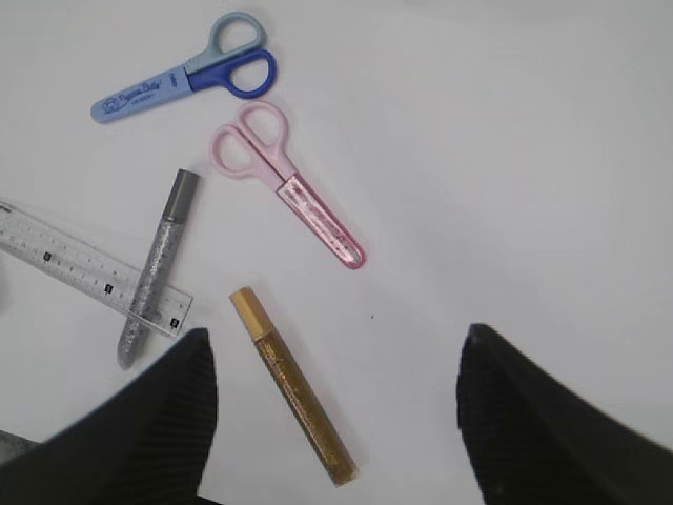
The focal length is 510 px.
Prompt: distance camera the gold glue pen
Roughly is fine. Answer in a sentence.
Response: I'd estimate 0.31 metres.

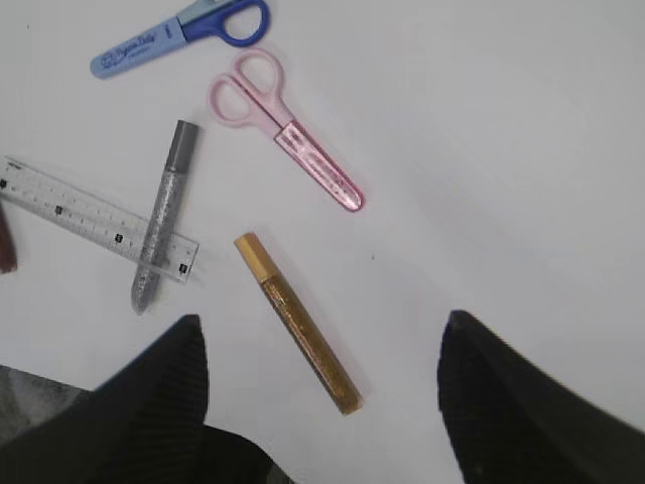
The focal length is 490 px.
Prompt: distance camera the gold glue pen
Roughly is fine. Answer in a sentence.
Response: I'd estimate 0.31 metres.

